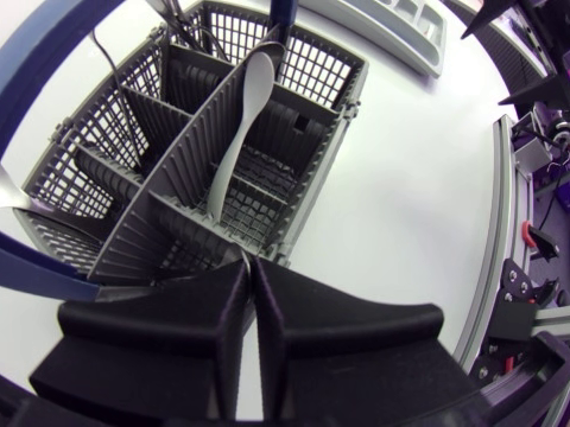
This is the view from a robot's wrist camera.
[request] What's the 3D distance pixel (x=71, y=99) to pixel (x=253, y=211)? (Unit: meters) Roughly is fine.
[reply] About 0.28 m apart.
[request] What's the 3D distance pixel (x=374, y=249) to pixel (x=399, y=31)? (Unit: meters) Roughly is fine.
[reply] About 0.38 m apart.
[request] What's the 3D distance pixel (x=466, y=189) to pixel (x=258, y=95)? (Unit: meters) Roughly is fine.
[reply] About 0.31 m apart.
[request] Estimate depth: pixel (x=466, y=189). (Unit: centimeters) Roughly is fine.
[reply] I'd estimate 31 cm.
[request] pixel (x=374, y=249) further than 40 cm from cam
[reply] no
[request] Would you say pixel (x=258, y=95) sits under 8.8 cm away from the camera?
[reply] no
